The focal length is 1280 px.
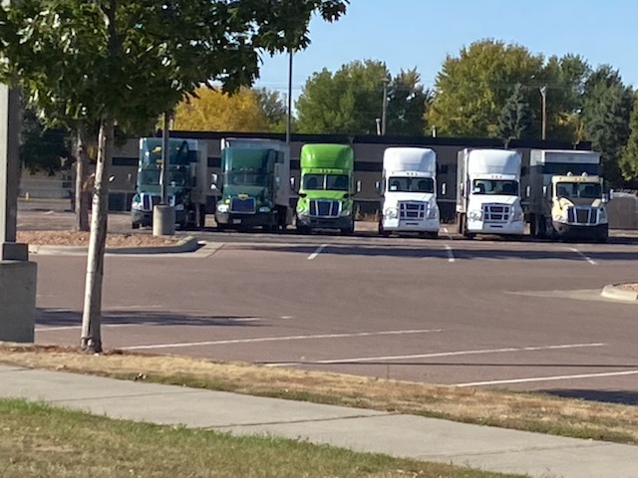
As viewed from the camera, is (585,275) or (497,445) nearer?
(497,445)

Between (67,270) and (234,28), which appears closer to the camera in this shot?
(234,28)

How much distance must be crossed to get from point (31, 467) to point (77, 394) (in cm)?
368

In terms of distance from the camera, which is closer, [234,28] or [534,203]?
[234,28]

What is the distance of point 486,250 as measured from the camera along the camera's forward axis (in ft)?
139

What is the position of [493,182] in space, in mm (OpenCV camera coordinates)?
(6930, -2231, 50625)

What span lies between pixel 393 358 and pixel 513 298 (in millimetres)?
10648

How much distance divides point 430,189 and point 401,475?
4293 centimetres

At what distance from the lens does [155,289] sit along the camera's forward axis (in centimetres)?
2530

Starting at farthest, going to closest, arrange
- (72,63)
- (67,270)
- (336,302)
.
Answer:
(67,270)
(336,302)
(72,63)

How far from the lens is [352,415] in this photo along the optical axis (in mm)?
10344

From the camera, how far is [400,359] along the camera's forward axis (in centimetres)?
1587

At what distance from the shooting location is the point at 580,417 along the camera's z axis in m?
10.8

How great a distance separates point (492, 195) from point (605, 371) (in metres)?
35.2

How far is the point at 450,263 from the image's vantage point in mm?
35906

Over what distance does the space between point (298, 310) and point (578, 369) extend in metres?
7.42

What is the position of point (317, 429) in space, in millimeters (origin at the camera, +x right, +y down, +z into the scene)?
(-11, 1441, 9648)

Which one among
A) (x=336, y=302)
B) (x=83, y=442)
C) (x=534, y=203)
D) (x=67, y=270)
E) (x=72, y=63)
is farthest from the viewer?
(x=534, y=203)

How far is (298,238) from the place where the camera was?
154 ft

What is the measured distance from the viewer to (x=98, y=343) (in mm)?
14203

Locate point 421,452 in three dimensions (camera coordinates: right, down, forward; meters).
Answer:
(0.70, 1.47, 8.80)

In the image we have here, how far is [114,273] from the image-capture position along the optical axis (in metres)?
28.7

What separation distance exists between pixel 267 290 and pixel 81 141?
13091 mm
